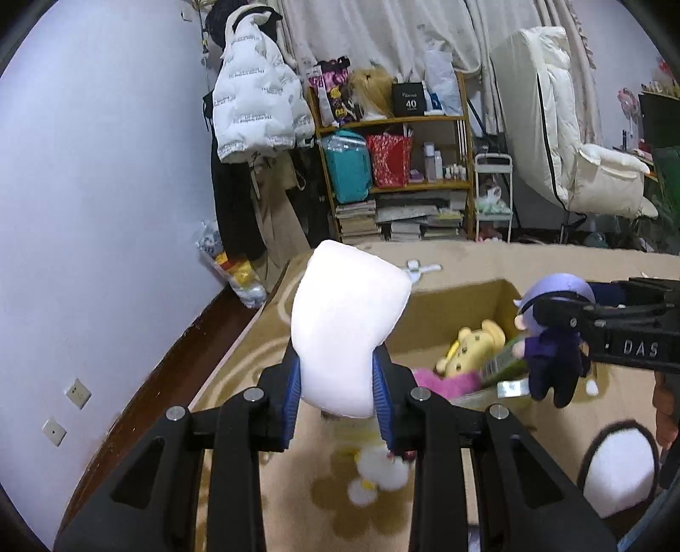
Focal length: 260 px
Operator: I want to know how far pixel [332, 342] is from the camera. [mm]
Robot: ~107 mm
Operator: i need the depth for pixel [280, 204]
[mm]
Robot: ~1150 mm
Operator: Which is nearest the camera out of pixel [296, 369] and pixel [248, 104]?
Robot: pixel [296, 369]
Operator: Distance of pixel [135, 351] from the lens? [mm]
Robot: ~800 mm
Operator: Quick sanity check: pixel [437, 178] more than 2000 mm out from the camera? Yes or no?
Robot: no
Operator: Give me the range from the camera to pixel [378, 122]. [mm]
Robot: ~1000 mm
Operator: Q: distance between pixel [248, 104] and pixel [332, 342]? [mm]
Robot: ~933 mm
